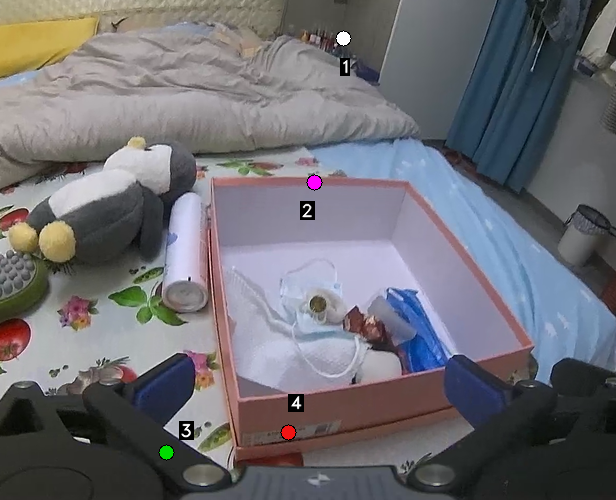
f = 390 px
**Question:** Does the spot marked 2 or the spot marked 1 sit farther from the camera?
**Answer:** The spot marked 1

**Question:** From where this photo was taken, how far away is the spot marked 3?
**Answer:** 6.4 centimetres

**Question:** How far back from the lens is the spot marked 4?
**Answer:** 32.1 centimetres

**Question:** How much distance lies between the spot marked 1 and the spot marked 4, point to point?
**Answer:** 225.7 centimetres

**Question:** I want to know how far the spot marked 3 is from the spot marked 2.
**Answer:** 51.9 centimetres

